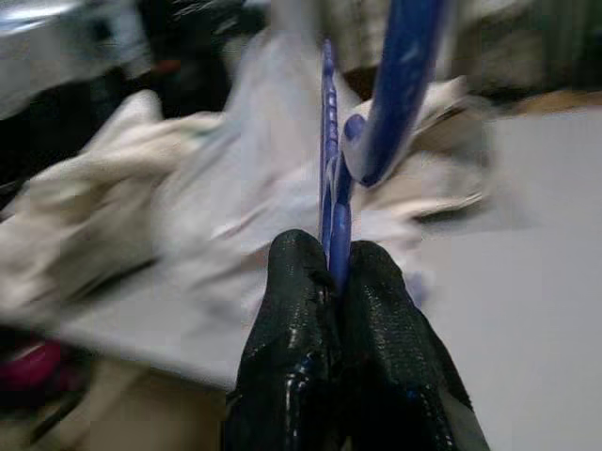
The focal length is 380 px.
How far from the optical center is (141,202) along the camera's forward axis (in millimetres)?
449

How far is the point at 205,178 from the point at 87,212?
228 mm

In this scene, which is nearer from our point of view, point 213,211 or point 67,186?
point 213,211

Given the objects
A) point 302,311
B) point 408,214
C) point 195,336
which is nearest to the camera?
point 302,311

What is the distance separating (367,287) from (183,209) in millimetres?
280

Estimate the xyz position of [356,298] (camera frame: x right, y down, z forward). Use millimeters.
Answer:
(11, 15, 73)

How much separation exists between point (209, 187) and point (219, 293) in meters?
0.092

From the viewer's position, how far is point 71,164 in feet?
1.444

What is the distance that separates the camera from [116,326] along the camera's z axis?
0.364m

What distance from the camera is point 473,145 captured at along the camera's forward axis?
437 mm

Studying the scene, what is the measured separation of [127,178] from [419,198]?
338 mm

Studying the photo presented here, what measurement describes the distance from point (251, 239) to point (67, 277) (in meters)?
0.231

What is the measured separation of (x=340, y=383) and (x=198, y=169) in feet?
0.976

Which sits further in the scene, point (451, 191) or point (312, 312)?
point (451, 191)

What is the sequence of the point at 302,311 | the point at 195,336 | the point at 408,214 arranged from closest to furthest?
1. the point at 302,311
2. the point at 195,336
3. the point at 408,214

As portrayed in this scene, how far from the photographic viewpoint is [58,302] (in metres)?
0.410

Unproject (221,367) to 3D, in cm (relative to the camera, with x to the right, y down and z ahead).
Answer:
(-5.9, 11.0, 28.5)

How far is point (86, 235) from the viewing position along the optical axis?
1.331 feet

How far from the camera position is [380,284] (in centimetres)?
7.4

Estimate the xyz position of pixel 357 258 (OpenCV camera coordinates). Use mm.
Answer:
(13, 8, 85)

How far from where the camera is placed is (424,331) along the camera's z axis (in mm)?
65

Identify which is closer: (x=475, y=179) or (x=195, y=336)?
(x=195, y=336)

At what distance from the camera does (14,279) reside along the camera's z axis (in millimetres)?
450
